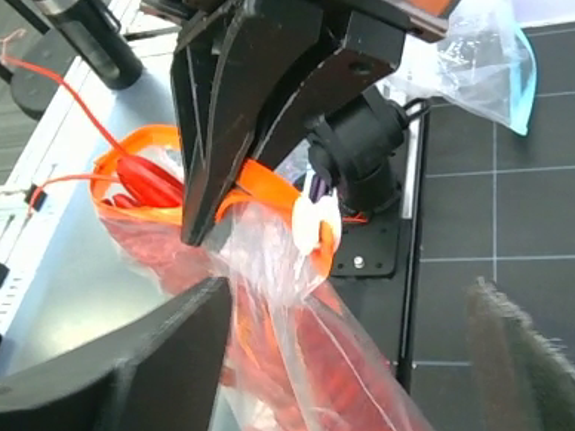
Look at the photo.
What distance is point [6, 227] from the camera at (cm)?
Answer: 82 centimetres.
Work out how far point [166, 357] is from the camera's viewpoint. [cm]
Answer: 10 centimetres.
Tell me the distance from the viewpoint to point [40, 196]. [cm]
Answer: 81 centimetres.
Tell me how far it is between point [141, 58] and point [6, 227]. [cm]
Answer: 32 centimetres.
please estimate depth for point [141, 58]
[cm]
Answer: 94 centimetres.
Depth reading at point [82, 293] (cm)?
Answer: 70 centimetres.
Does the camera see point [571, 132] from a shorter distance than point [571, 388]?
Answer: No.
